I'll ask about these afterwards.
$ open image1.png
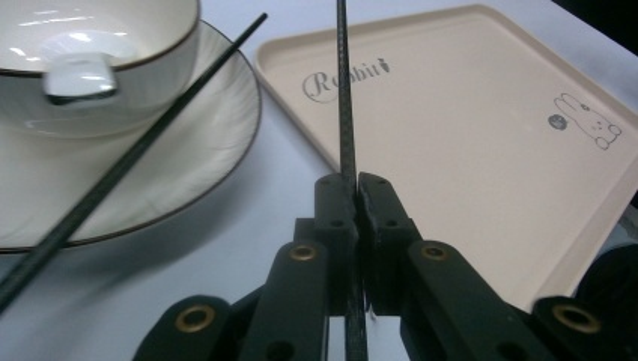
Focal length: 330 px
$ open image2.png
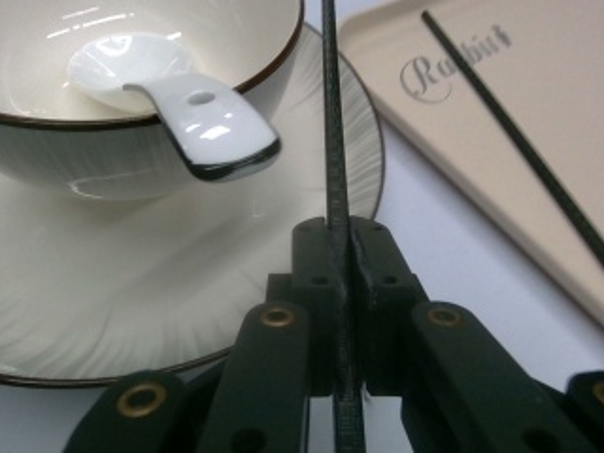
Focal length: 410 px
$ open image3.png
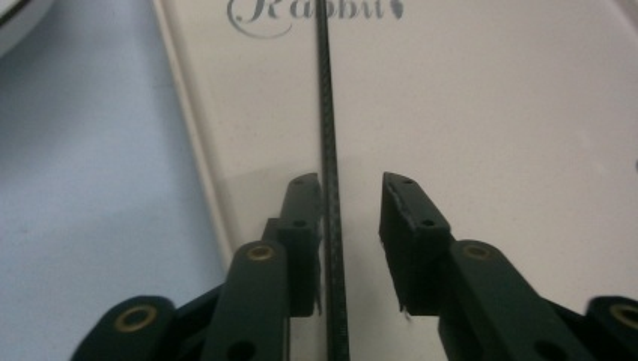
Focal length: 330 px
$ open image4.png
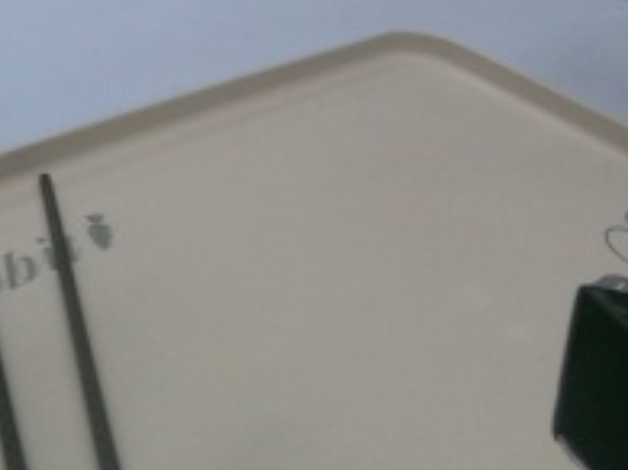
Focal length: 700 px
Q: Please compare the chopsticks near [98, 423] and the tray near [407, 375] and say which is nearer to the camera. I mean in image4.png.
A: chopsticks
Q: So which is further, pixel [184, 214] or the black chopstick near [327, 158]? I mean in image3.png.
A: black chopstick near [327, 158]
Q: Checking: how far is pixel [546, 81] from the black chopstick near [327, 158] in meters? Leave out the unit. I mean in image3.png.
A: 0.169
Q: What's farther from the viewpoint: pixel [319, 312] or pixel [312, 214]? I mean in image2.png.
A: pixel [312, 214]
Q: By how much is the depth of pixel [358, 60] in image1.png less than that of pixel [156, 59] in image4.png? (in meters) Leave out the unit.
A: 0.067
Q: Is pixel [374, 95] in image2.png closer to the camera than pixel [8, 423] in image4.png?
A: no
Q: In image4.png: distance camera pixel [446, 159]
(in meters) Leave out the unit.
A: 0.335
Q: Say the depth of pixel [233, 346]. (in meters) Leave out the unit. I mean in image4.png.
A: 0.219
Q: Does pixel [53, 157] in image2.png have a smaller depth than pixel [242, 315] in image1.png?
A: no
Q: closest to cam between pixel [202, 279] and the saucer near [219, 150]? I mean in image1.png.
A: pixel [202, 279]
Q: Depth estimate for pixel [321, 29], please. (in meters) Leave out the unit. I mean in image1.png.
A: 0.287
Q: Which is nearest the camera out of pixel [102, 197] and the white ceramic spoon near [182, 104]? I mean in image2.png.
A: white ceramic spoon near [182, 104]
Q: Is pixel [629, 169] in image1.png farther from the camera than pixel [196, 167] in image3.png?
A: yes
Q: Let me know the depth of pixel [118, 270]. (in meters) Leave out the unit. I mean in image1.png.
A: 0.149
